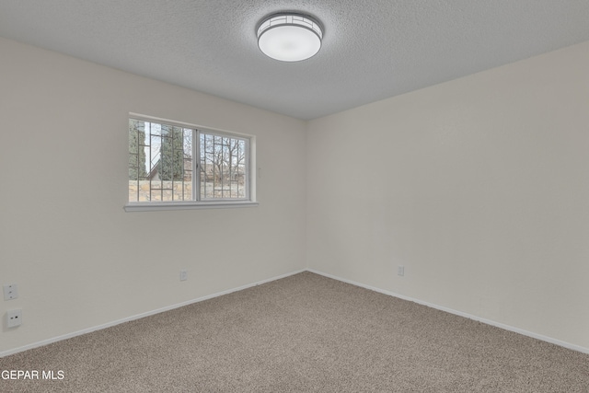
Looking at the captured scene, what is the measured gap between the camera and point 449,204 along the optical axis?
2.73 metres

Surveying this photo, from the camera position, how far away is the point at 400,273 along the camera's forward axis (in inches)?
122

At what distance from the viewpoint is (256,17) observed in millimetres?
1724

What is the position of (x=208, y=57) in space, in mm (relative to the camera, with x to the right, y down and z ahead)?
(-695, -1123, 2215)

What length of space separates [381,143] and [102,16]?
276cm

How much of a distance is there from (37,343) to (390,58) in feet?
11.6

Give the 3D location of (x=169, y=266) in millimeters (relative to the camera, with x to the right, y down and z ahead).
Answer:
(-1276, 716, 2805)

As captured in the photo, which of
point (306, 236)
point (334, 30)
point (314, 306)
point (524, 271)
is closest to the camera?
point (334, 30)

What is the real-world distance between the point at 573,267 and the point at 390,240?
1492 millimetres

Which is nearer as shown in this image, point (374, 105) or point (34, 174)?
point (34, 174)

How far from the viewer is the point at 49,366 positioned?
1865 millimetres

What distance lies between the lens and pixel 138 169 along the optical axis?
266 cm

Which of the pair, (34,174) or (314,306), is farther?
(314,306)

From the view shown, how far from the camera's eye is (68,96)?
2.21m

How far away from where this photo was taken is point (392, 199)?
3.17 m

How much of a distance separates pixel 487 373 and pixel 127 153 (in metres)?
3.30

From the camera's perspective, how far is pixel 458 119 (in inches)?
104

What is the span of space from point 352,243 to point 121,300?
260 cm

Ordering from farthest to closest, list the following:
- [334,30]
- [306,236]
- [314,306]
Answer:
[306,236]
[314,306]
[334,30]

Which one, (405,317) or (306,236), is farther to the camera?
(306,236)

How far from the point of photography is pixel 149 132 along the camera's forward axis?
275 cm

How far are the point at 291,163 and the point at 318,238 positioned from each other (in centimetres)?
118

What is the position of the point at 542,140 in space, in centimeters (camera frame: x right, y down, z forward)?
(198, -45, 219)
